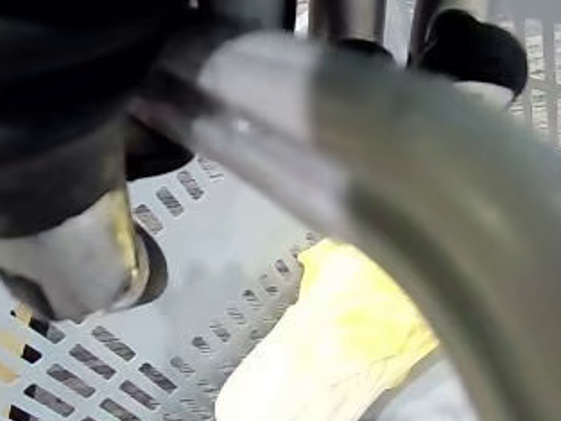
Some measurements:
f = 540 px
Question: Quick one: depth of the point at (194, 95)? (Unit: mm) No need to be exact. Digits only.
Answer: 77

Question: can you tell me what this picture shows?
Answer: a close-up of a light grey slotted plastic surface with a bright yellow item on it, and a blurry curved bar and dark gripper-like parts in front.

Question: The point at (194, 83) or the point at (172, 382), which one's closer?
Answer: point at (194, 83)

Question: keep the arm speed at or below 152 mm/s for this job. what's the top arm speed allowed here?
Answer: 152 mm/s

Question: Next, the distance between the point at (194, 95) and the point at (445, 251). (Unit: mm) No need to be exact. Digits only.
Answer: 40

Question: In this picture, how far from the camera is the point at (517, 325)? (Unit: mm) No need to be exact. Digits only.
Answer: 69

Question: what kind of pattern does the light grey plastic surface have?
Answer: it has rows of small slots cut through it.

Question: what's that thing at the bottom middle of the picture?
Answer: it's a soft-looking, pale yellow item, maybe a cloth or glove.

